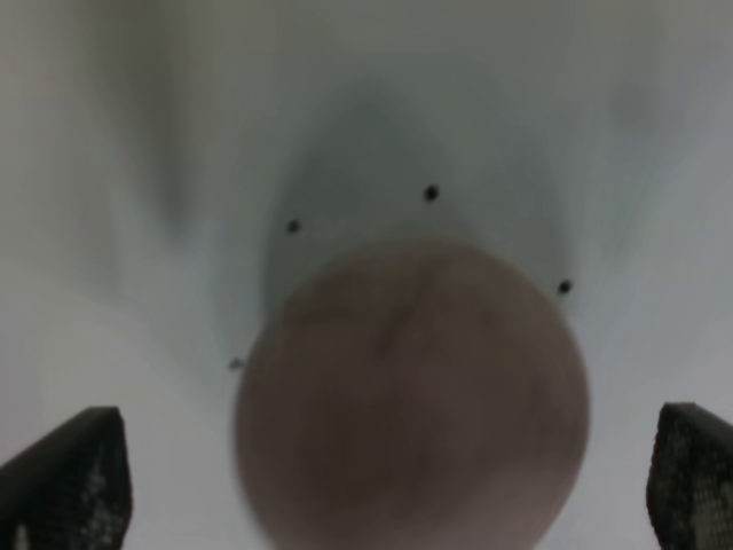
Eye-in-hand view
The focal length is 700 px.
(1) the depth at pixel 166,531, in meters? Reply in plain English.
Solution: Pixel 166,531 is at a depth of 0.174 m.
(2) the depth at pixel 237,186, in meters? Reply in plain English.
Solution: Pixel 237,186 is at a depth of 0.152 m.
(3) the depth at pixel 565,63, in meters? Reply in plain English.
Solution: Pixel 565,63 is at a depth of 0.143 m.
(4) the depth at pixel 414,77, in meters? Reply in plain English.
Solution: Pixel 414,77 is at a depth of 0.145 m.
